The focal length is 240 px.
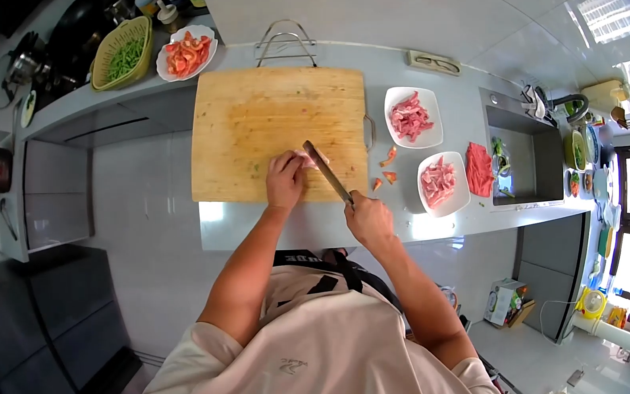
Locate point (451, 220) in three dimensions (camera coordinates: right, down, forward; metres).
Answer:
(1.363, 0.235, 2.155)

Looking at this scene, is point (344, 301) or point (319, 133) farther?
point (319, 133)

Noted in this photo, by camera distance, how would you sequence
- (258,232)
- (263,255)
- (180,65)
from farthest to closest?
(180,65), (258,232), (263,255)

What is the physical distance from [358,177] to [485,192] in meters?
0.448

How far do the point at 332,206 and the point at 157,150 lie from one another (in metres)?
1.484

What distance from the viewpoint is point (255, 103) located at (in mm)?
579

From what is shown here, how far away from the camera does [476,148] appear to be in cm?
65.1

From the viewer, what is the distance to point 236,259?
38.8 cm

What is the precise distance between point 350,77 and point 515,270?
209.0cm

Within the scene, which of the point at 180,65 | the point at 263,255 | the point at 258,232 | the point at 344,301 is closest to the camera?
the point at 344,301

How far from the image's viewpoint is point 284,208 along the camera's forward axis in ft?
1.734

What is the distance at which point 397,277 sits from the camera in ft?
1.317

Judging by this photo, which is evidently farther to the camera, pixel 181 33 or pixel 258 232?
pixel 181 33

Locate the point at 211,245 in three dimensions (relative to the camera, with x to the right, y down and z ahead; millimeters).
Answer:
(-275, 130, 600)

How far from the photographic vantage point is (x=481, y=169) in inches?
25.39

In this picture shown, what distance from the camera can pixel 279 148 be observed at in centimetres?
58.8

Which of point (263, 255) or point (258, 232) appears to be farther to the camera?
point (258, 232)

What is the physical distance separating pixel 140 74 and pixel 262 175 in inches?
20.02

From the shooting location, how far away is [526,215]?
144.2 centimetres

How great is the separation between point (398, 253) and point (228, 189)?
0.421m

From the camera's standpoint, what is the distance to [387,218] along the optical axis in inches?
18.29

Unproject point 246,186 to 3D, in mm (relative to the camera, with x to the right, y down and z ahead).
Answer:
(-169, -26, 583)

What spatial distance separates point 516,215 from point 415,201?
66.52 inches
